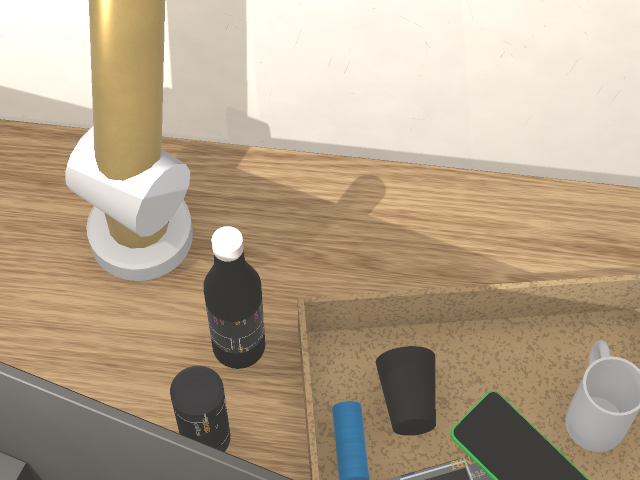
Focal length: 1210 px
[request] What's the depth to the mug seen at [609, 393]? (Unit: m)
[reply] 1.32 meters
[request] Please determine how far apart the can seen at [201, 406] and pixel [570, 341] are. (Unit: m)
[reply] 0.44 meters
[request] which is nearer, pixel [217, 207] or the can seen at [201, 406]
[reply] the can seen at [201, 406]
[request] Quick sanity check: pixel [365, 440] more than 2 meters out from the camera? Write 1 for yes and 0 for no.
[reply] 0
[request] Work out how far the bottle seen at [234, 303] is from the mug seen at [609, 393]. (Unit: m)
[reply] 0.42 meters
